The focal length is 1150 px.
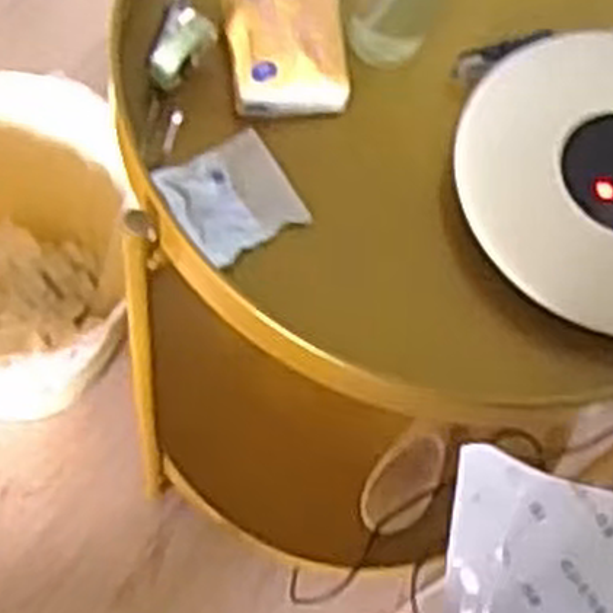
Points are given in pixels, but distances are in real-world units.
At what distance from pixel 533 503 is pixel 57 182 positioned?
65.7cm

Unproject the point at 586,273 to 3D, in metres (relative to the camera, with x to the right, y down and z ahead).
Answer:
(0.130, -0.017, 0.548)

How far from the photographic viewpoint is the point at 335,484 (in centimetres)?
80.3

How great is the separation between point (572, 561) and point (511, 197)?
218mm

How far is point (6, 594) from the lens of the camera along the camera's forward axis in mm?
944

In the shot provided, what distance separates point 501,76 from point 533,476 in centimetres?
25.9

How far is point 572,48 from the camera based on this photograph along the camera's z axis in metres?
0.590

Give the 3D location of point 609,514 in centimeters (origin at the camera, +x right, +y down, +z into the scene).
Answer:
(9.5, 6.5, 37.9)

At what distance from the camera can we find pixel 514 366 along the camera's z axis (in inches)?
21.77

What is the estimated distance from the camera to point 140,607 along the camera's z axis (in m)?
0.947

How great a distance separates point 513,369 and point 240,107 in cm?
18.2

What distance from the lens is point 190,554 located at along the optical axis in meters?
0.963

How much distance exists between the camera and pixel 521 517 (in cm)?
38.5

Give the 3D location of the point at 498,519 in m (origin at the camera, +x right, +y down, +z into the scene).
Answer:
(0.062, 0.068, 0.388)

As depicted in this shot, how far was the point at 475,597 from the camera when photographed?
391 mm

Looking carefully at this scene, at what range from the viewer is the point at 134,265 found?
0.555 m
